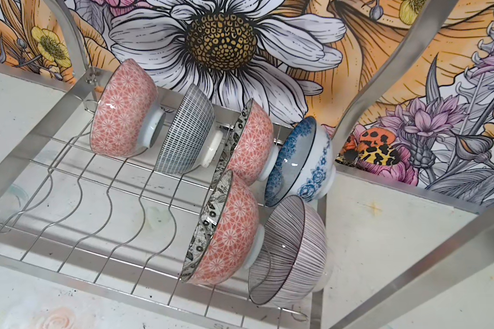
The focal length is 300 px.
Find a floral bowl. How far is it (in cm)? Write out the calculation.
Location: (226, 240)
Opposite edges: (210, 285), (246, 187)
Apparent size = √((246 − 210)² + (285 − 187)²) = 104 px
True size ≈ 9.2 cm
Distance = focal length × true size ÷ apparent size = 300 × 9.2 ÷ 104 = 26.5 cm
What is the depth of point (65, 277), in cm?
32.4
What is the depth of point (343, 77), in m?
0.430
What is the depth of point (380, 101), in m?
0.445
